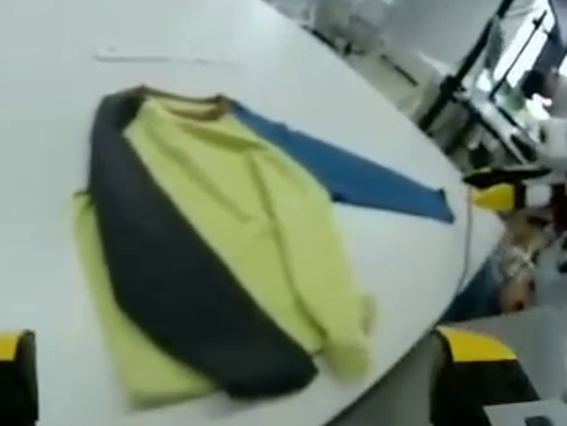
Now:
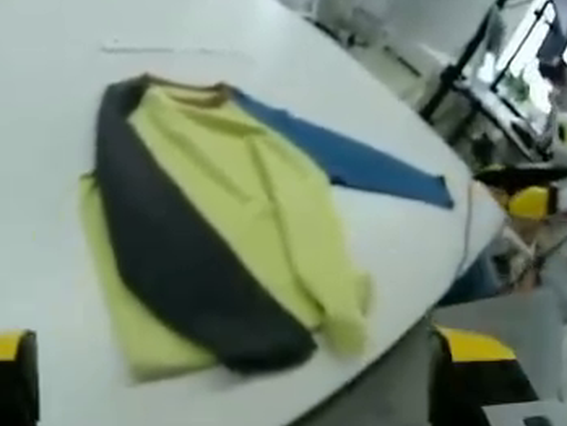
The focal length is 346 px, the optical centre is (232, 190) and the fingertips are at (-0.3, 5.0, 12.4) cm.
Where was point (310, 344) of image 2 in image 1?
[311, 368]
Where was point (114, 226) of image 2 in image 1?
[109, 247]
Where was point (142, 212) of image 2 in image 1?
[138, 232]
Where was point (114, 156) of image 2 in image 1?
[109, 173]
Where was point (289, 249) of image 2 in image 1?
[290, 270]
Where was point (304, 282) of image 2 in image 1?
[305, 304]
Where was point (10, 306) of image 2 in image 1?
[6, 311]
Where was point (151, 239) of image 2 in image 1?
[148, 261]
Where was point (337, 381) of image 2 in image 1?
[339, 404]
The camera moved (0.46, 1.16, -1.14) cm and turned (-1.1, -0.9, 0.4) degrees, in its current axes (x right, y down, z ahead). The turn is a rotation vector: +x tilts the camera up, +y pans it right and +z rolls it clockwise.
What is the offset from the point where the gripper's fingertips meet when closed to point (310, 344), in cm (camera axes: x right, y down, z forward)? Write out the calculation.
Same point in image 1: (311, 368)
Lens distortion: too large to triangulate
Depth by eye: about 26.9 cm
Right of the camera: about 6.7 cm
Down from the camera: about 13.2 cm
Offset = (right, down, depth) - fingertips = (6.7, 13.2, 26.9) - (-0.3, 5.0, 12.4) = (7.0, 8.2, 14.5) cm
Between the fingers? no
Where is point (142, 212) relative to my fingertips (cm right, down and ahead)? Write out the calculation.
Same point in image 1: (138, 232)
Lens distortion: small
Without the rotation = (138, 232) rotated by (1.1, 0.9, -0.4) degrees = (144, 226)
Disparity in y = 226 - 212 = 14 px
Pixels from centre = 226 - 190 = 36 px
Depth = (focal length * move down - pixels from centre * move ahead) / disparity = (346 * 1.16 - 36 * (-1.14)) / 14 = (401.36 - (-41.04)) / 14 = 442.4 / 14 = 31.6 cm
Right of the camera: about -8.5 cm
Down from the camera: about 2.1 cm
Offset = (right, down, depth) - fingertips = (-8.5, 2.1, 31.6) - (-0.3, 5.0, 12.4) = (-8.2, -2.9, 19.2) cm
Between the fingers? no
